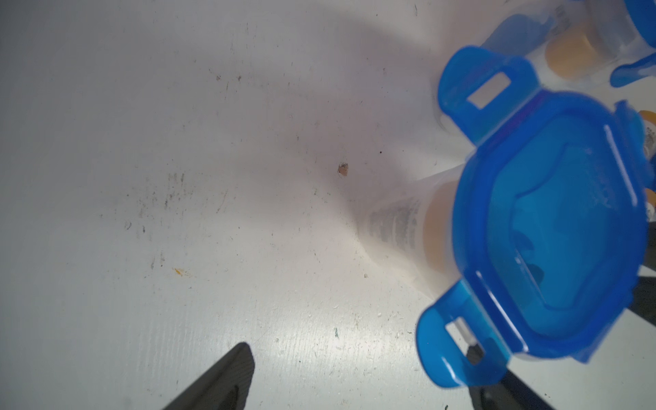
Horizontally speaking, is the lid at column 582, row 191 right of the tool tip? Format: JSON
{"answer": true}
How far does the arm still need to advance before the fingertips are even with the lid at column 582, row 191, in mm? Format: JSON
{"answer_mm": 19}
